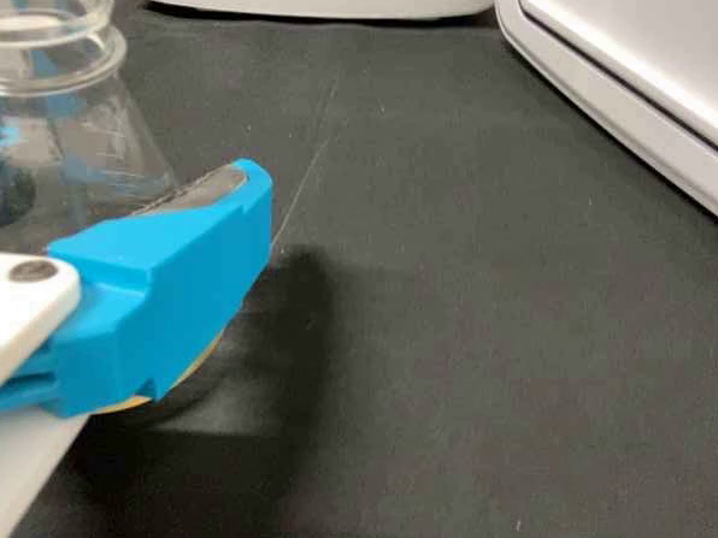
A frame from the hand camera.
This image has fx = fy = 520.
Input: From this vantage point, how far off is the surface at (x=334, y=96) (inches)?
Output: 11.8 in
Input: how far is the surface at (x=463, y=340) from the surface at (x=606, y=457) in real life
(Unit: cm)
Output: 5.7 cm
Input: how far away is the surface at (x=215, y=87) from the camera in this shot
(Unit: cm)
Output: 30.6 cm
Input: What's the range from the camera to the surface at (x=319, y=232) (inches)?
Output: 8.9 in
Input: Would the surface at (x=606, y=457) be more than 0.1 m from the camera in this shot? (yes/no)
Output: yes
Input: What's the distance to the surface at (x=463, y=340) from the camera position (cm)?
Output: 19.2 cm
